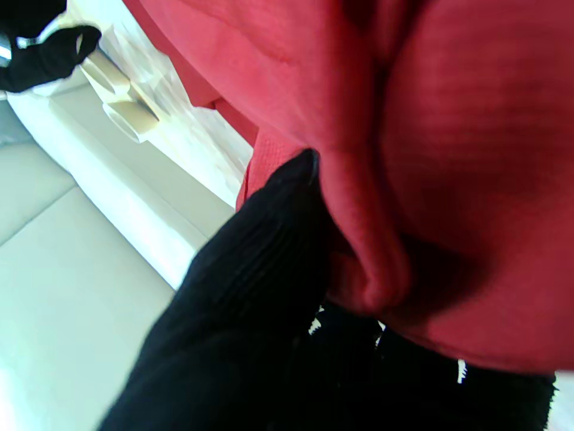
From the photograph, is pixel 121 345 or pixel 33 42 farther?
pixel 121 345

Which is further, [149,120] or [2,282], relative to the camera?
[149,120]

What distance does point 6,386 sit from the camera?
1.361ft

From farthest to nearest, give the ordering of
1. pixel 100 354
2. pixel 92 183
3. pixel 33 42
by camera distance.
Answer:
1. pixel 92 183
2. pixel 100 354
3. pixel 33 42

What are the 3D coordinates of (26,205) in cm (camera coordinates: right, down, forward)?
(-41.5, -1.5, 54.9)

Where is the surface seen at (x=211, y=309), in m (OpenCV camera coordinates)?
(-0.014, 0.018, 0.062)

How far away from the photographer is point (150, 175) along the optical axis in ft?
1.914

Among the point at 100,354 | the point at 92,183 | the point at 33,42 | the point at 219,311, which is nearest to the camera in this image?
the point at 219,311

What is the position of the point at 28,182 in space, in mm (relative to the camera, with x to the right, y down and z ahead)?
(-428, -54, 571)

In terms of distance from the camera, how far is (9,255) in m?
0.504

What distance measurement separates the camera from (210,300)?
0.207 ft

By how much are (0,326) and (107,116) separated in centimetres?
39.8

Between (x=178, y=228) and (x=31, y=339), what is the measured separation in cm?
23.0

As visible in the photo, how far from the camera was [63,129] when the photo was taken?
2.016 ft

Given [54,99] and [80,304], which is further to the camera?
[54,99]

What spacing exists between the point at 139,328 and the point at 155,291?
0.055 m

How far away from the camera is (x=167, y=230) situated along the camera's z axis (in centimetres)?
52.0

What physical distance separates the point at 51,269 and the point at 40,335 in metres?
0.095

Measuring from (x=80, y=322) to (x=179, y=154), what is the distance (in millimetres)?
298

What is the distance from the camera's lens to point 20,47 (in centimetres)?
21.7

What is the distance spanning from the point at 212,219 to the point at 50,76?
0.333m

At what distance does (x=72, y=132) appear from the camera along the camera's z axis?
0.612m

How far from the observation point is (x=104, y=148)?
0.608 meters
